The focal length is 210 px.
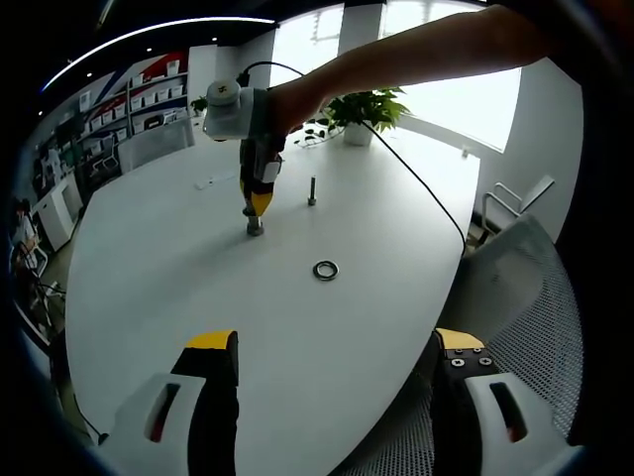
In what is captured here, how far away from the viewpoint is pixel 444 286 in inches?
11.00

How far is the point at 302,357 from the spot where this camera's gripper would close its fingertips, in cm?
9.9

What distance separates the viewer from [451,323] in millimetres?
239

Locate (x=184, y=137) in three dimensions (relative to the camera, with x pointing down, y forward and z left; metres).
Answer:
(-0.518, 0.755, 0.702)

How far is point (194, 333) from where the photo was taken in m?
0.188

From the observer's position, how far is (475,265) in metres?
0.307

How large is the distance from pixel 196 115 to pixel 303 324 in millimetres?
2904

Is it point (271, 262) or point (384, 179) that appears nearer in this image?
point (271, 262)

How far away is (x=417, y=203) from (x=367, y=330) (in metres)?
0.370

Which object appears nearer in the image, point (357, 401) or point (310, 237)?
point (357, 401)

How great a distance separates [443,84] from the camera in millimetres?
1567

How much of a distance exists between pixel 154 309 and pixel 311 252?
0.248 m

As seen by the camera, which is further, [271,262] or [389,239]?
[389,239]

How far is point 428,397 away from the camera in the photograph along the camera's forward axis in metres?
0.154

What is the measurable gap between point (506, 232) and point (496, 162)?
2191mm

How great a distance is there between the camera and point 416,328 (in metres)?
0.224

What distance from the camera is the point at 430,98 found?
1759 millimetres

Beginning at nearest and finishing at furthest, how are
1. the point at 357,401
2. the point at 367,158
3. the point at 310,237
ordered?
the point at 357,401
the point at 310,237
the point at 367,158

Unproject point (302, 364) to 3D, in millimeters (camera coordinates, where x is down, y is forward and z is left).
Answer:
(122, 184, 25)

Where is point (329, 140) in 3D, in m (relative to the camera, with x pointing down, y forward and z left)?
(-0.489, 0.915, -0.008)

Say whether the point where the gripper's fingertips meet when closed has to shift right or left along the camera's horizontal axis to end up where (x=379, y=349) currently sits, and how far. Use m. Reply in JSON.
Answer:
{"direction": "right", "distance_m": 0.053}

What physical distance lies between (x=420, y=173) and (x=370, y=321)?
634 mm

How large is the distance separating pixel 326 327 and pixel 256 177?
0.677 ft

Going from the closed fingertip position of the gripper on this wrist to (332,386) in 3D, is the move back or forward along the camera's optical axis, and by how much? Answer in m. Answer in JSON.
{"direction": "forward", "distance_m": 0.053}

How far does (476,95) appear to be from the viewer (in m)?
1.396

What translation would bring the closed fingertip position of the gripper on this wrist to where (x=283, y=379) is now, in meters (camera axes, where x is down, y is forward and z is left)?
(0.074, 0.054, 0.046)

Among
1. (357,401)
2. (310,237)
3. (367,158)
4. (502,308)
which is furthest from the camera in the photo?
(367,158)
